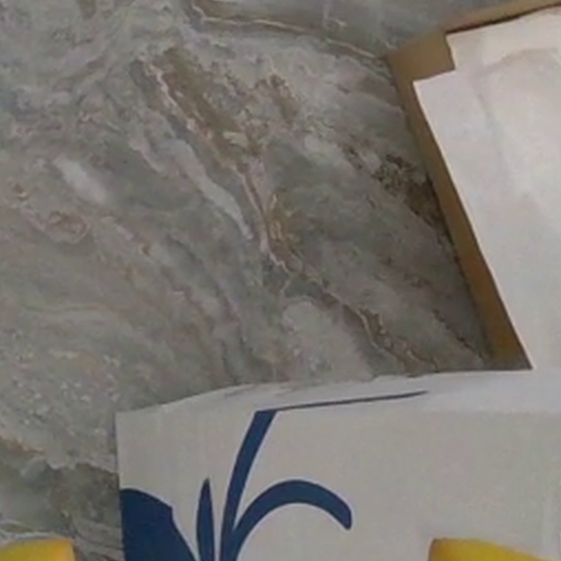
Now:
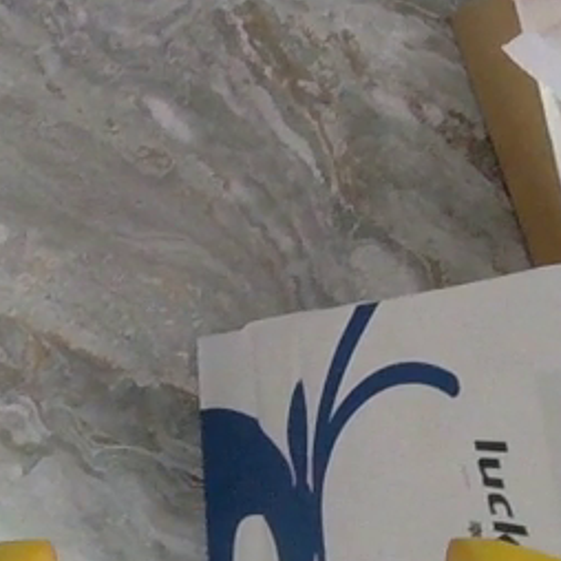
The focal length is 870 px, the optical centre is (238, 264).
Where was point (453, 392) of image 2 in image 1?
[347, 523]
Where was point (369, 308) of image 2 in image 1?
[268, 415]
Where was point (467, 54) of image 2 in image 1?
[404, 94]
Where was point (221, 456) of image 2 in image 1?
[140, 541]
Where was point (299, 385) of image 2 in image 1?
[206, 484]
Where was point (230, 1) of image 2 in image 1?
[149, 51]
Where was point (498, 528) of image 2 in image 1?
out of view
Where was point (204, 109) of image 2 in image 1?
[121, 168]
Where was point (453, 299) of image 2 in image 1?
[344, 424]
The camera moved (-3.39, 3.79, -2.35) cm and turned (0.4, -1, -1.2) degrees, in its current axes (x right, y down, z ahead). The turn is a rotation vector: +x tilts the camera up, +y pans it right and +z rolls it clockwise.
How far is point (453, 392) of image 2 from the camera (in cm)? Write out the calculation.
In image 1: (347, 523)
Lens distortion: small
Corrected for the turn = (347, 523) rotated by (-0.4, 1, 1.2) degrees = (357, 533)
Shift in y = 533 - 392 = 141 px
Pixels from centre = 533 - 264 = 269 px
Depth = (focal length * move down - pixels from centre * move ahead) / shift = (870 * 3.79 - 269 * (-2.35)) / 141 = (3297.3 - (-632.15)) / 141 = 3929.45 / 141 = 27.9 cm
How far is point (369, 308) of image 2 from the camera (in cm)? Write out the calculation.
In image 1: (268, 415)
Lens distortion: small
Corrected for the turn = (268, 415) rotated by (-0.4, 1, 1.2) degrees = (280, 422)
Shift in y = 422 - 308 = 114 px
Pixels from centre = 422 - 264 = 158 px
Depth = (focal length * move down - pixels from centre * move ahead) / shift = (870 * 3.79 - 158 * (-2.35)) / 114 = (3297.3 - (-371.3)) / 114 = 3668.6 / 114 = 32.2 cm
